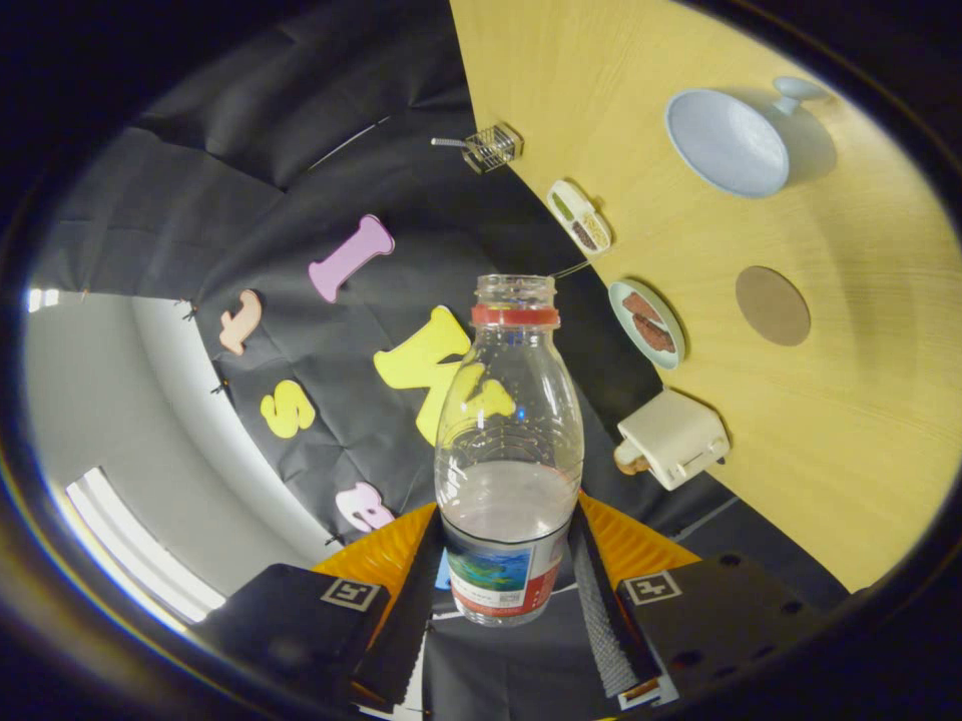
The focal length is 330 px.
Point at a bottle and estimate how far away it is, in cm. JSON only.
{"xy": [512, 442], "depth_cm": 10.2}
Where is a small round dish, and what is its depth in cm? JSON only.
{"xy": [654, 331], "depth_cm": 55.8}
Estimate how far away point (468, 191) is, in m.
0.797
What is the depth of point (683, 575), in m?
0.063
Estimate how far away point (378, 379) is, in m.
0.950
